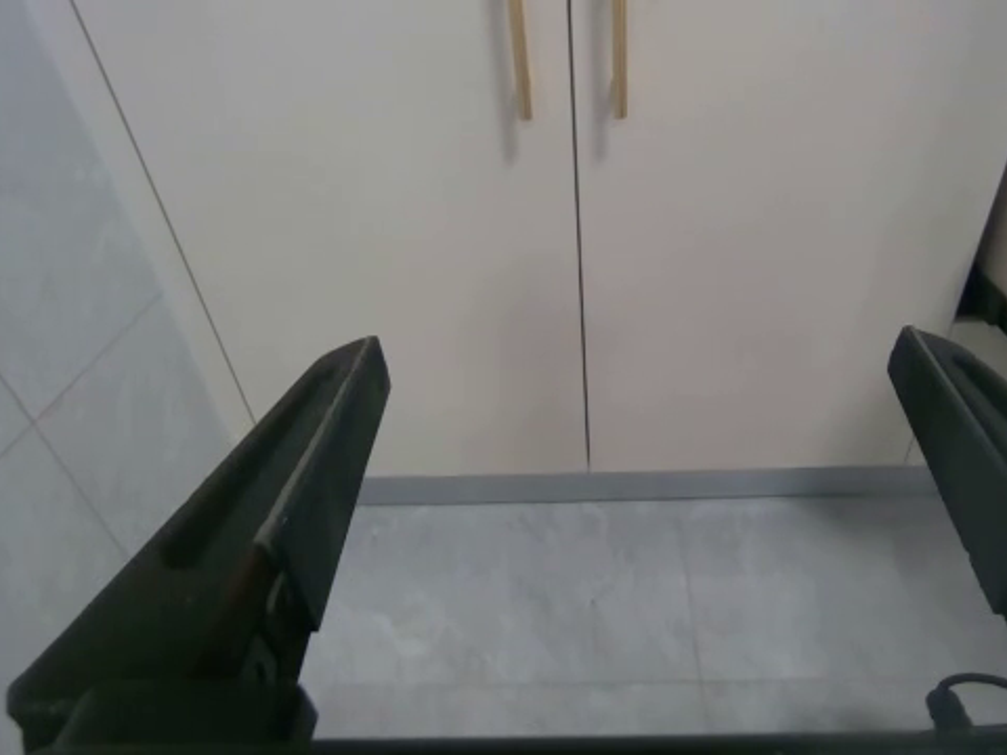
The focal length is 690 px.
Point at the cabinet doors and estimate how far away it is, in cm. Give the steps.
Location: (762, 208)
Opposite edges: (582, 234), (978, 234)
Span in the image = 978 - 582 = 396 px
True span ≈ 40.7 cm
Distance = focal length * true span / span in the image = 690 * 40.7 / 396 = 70.9 cm
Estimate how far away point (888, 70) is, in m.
0.600
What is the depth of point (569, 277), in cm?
73.5
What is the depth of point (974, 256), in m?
0.714
